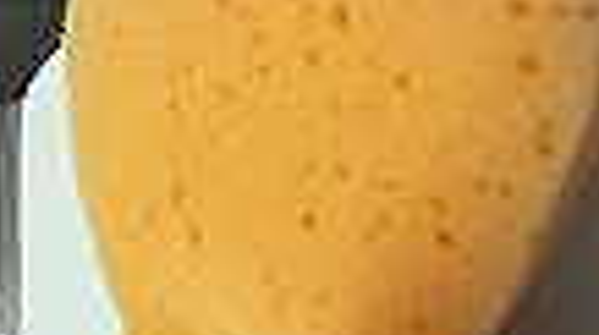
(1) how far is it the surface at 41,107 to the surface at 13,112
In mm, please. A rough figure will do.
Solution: 116 millimetres
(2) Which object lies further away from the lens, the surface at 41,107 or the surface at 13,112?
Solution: the surface at 13,112
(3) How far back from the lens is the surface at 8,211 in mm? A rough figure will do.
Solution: 387 millimetres
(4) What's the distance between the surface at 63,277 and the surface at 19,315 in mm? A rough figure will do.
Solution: 172 millimetres
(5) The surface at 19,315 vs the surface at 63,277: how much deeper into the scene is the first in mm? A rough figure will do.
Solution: 121 millimetres
